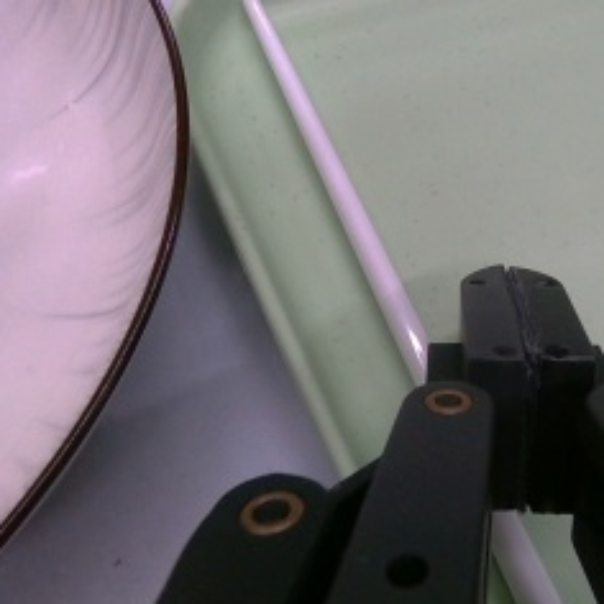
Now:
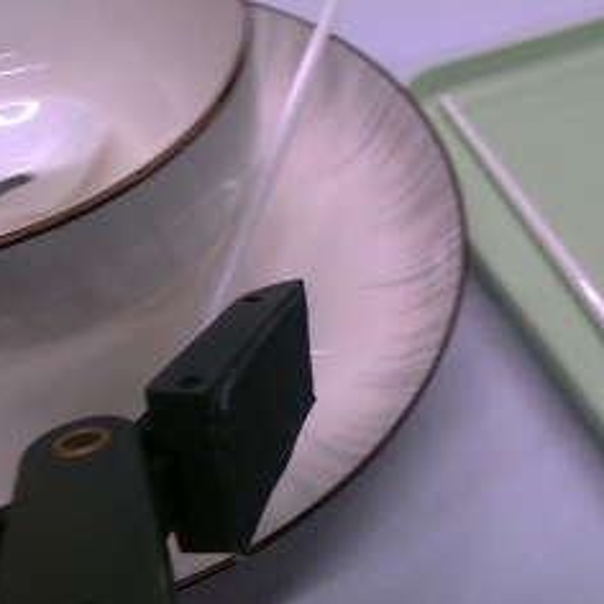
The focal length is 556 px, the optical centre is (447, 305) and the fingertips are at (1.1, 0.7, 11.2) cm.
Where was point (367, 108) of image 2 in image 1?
[103, 15]
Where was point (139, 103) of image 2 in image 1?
out of view
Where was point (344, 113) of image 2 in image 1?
[74, 24]
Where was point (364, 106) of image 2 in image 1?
[98, 11]
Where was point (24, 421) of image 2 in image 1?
out of view
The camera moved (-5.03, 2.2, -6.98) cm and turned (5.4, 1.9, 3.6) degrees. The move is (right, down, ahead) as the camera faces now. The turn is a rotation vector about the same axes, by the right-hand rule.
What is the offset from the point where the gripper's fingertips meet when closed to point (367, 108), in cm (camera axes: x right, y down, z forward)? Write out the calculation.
Match in image 1: (103, 15)
Lens distortion: small
With the camera's turn undone = (103, 15) rotated by (-5.4, -1.9, -3.6) degrees = (76, 95)
Disparity in x = 76 - 367 = -291 px
Pixels from centre = 76 - 447 = -371 px
Depth = (focal length × move right - pixels from centre × move ahead) / disparity = (556 × (-5.03) - (-371) × (-6.98)) / (-291) = (-2796.68 - 2589.58) / (-291) = -5386.26 / (-291) = 18.5 cm
Right of the camera = (x - centre x) × depth / focal length = (367 - 447) × 18.5 / 556 = -2.7 cm
Down from the camera = (y - centre y) × depth / focal length = (108 - 305) × 18.5 / 556 = -6.6 cm
Offset = (right, down, depth) - fingertips = (-2.7, -6.6, 18.5) - (1.1, 0.7, 11.2) = (-3.8, -7.3, 7.3) cm
Between the fingers? no
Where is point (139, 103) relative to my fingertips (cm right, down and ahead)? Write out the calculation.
Match in image 1: out of view, so can't triangulate
Depth by eye ≈ 15.6 cm
Right of the camera = (x - centre x) × depth / focal length = (139 - 447) × 15.6 / 556 = -8.6 cm
Down from the camera = (y - centre y) × depth / focal length = (103 - 305) × 15.6 / 556 = -5.7 cm
Offset = (right, down, depth) - fingertips = (-8.6, -5.7, 15.6) - (1.1, 0.7, 11.2) = (-9.7, -6.4, 4.4) cm
Between the fingers? no
